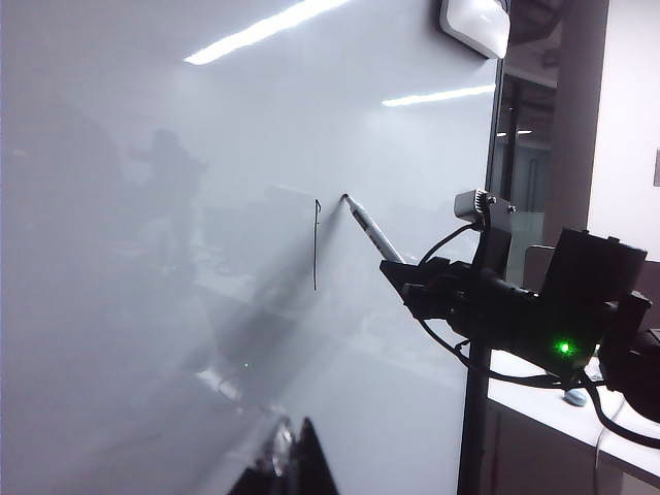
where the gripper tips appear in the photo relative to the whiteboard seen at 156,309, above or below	below
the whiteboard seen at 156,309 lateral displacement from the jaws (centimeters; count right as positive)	-15
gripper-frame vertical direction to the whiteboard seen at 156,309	down
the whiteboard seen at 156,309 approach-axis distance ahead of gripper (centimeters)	26
